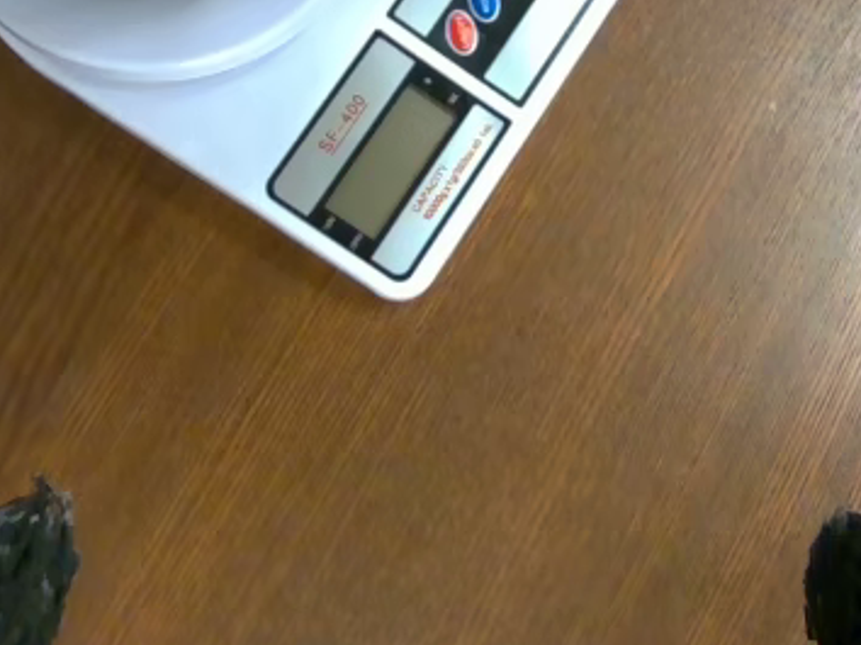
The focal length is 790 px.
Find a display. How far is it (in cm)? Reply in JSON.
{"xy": [412, 132], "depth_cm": 26.8}
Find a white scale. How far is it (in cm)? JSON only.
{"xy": [341, 81], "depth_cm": 26.6}
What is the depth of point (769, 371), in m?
0.280
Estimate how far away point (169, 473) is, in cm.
26.6
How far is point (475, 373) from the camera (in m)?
0.275
